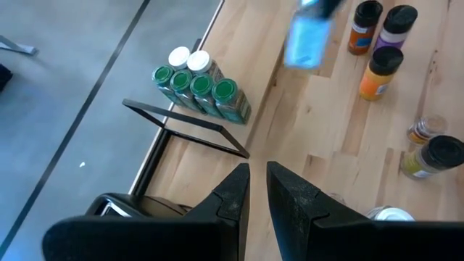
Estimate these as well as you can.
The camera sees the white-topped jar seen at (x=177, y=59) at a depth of 0.446 m.
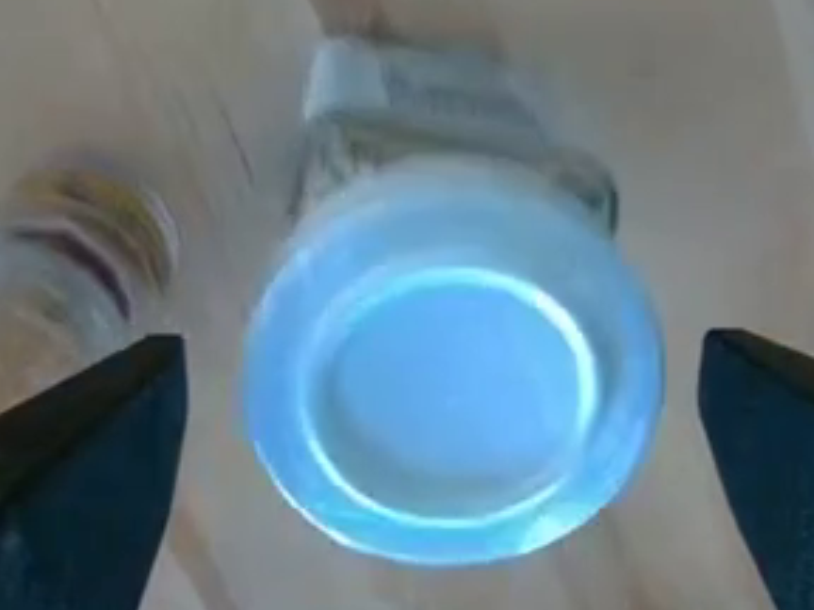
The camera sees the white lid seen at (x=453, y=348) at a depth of 0.095 m.
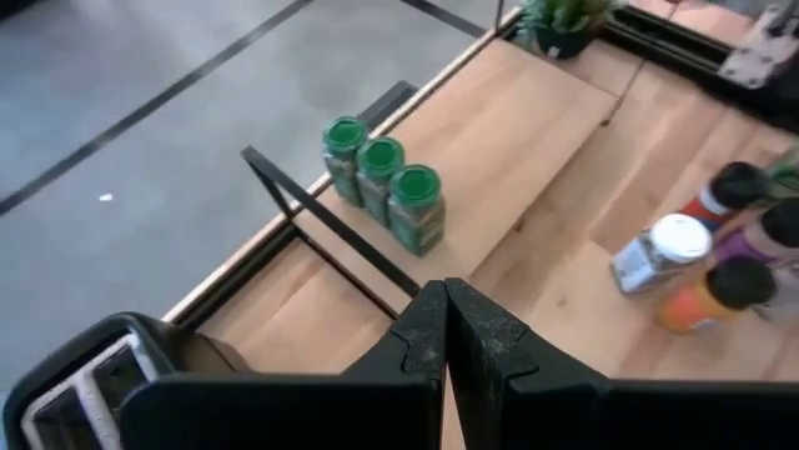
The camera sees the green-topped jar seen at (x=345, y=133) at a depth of 0.384 m.
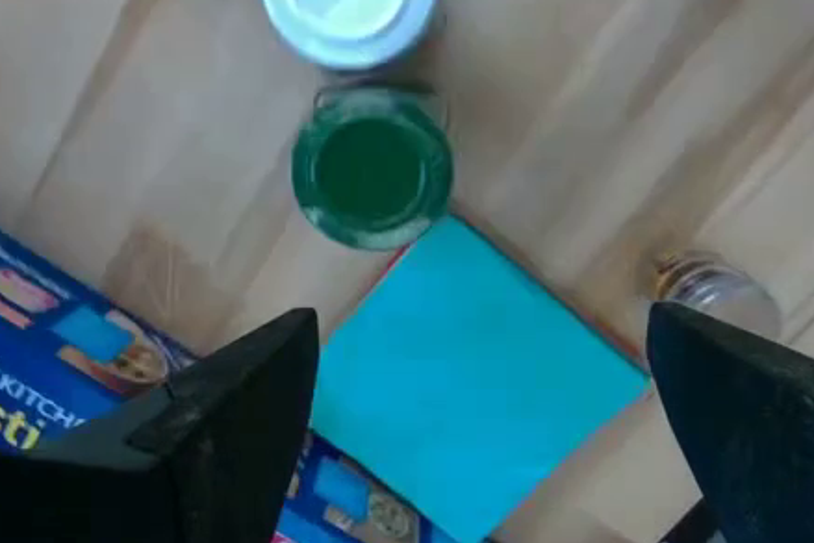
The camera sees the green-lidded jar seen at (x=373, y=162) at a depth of 0.161 m.
